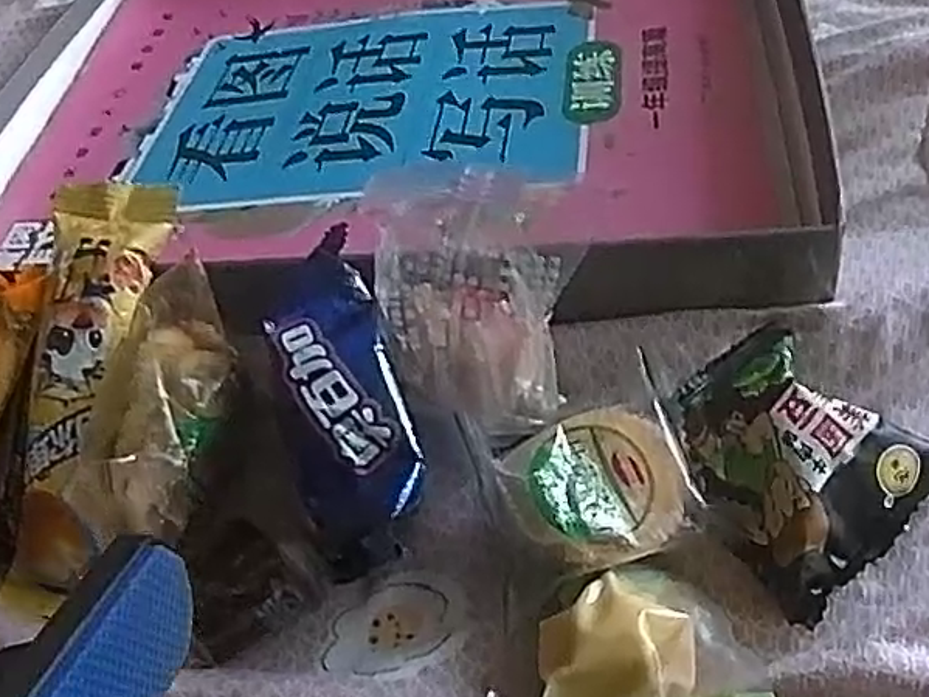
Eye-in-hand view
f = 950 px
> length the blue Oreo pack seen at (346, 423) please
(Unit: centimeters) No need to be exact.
7 centimeters.
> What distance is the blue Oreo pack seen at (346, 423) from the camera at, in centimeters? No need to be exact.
19 centimeters.
